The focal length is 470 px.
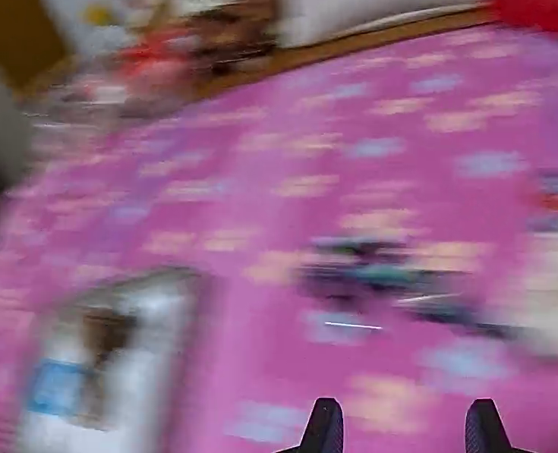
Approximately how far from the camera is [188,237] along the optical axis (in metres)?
0.51

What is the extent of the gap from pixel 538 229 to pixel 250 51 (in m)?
0.75

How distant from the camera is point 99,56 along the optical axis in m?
1.01

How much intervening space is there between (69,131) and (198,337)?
28.68 inches

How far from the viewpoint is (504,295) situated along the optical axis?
0.950 feet

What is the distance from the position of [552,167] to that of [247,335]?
0.29 m

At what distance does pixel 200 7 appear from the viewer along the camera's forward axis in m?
0.92

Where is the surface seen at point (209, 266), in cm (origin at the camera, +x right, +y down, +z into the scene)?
(-6.9, 3.8, 45.6)

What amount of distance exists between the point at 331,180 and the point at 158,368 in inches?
9.51

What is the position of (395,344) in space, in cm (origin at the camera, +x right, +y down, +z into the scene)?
(7.8, 8.0, 30.3)

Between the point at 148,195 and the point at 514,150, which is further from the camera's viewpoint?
the point at 148,195

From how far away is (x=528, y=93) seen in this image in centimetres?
44.0

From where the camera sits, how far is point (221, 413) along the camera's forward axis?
32.9cm

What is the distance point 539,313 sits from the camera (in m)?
0.25

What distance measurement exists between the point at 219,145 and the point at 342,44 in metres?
0.35

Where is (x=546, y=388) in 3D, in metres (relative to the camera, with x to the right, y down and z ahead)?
(0.156, 0.094, 0.231)

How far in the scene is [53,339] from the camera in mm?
493

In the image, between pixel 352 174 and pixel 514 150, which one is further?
pixel 352 174

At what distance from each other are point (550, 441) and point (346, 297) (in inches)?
7.23

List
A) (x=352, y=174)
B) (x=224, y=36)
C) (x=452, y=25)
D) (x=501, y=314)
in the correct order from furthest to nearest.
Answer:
(x=224, y=36) → (x=452, y=25) → (x=352, y=174) → (x=501, y=314)

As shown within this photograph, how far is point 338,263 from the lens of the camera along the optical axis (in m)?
0.38

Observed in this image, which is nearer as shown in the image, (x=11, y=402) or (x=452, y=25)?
(x=11, y=402)

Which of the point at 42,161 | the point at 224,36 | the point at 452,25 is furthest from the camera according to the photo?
the point at 42,161
